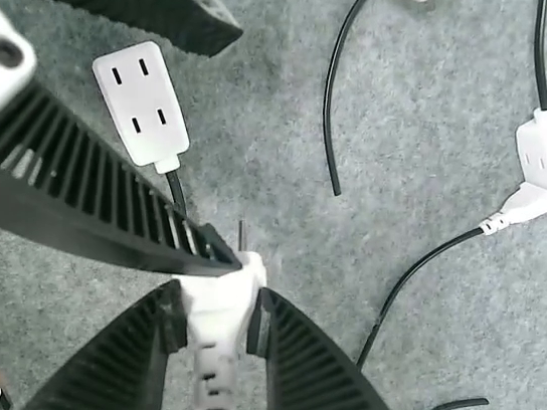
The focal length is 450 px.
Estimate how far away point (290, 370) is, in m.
0.10
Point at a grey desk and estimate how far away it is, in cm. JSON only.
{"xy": [436, 187], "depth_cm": 26.2}
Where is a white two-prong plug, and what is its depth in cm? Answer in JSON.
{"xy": [220, 323], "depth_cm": 11.7}
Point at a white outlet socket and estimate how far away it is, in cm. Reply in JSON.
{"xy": [141, 107], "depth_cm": 20.0}
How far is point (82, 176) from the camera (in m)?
0.09
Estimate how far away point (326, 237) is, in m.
0.26
